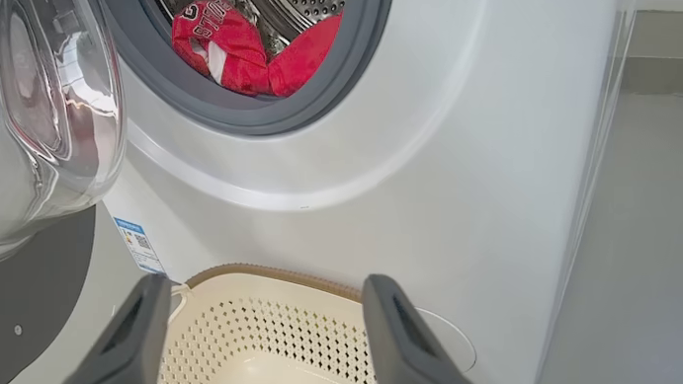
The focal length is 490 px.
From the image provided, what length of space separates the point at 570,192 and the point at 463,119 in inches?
3.24

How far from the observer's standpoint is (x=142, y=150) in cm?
53.3

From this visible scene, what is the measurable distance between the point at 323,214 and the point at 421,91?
0.501 ft

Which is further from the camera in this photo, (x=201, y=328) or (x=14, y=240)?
(x=201, y=328)

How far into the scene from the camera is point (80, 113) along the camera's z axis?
321 mm

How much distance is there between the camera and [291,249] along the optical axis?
0.516m

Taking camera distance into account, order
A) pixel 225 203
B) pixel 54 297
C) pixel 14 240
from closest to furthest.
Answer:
pixel 14 240 → pixel 54 297 → pixel 225 203

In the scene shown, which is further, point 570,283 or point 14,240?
point 570,283

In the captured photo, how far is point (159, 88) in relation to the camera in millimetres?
486

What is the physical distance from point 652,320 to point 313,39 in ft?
1.601

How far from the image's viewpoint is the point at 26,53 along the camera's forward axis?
284 mm

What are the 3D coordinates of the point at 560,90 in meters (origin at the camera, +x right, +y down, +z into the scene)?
(0.124, -0.058, 0.308)

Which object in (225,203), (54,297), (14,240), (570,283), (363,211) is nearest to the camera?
(14,240)

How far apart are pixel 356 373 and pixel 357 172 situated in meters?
0.242

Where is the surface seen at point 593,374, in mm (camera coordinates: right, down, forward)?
(259, 192, 549)

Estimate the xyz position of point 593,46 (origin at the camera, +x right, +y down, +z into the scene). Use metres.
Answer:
(0.132, -0.077, 0.289)

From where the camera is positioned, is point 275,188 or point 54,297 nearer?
point 54,297

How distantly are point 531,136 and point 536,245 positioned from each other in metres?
0.089

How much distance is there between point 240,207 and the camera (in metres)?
0.514

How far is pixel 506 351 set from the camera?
45.9 cm

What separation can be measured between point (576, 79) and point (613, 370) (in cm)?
38.4

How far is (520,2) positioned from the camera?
0.290m

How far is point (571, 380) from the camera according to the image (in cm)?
54.6
